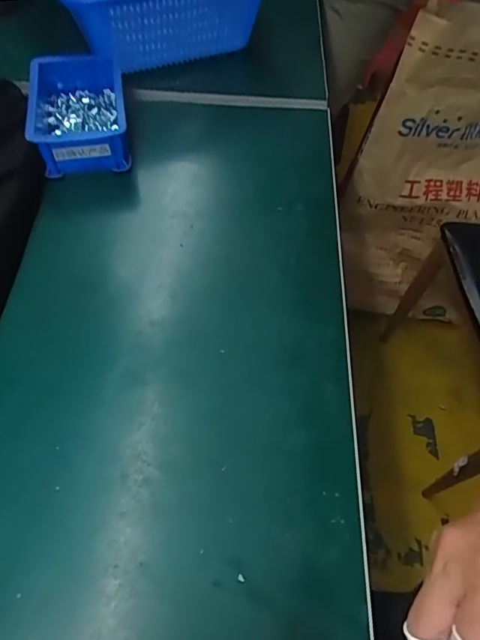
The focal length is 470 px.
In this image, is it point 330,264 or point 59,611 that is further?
point 330,264

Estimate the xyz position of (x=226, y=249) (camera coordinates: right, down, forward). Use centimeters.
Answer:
(-1.3, -6.8, 46.0)

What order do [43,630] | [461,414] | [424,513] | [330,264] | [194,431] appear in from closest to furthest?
[43,630]
[194,431]
[330,264]
[424,513]
[461,414]

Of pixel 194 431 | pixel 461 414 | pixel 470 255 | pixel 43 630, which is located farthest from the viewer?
pixel 461 414

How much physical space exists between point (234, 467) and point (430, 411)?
4.031 feet

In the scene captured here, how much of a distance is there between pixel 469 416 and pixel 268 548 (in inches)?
49.64

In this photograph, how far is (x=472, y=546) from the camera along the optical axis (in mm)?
227

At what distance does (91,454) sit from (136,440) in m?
0.033

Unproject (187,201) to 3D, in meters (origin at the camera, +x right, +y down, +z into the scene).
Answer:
(-0.056, -0.126, 0.502)

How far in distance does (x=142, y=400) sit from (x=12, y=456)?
0.102 metres

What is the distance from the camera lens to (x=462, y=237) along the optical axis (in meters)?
1.007

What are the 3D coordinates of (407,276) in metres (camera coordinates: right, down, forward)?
(0.471, -0.121, 1.333)

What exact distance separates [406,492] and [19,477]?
1.076 m

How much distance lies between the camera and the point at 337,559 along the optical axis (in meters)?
0.319

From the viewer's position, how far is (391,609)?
403 mm

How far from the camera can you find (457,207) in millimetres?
1136

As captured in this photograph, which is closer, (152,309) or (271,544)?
(271,544)

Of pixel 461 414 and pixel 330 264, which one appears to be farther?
pixel 461 414

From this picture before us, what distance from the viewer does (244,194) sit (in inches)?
20.34

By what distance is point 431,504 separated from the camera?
117.2 centimetres

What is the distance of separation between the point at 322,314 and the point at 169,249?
163 millimetres

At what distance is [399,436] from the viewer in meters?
1.241

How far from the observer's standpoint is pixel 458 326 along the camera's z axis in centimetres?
139.7
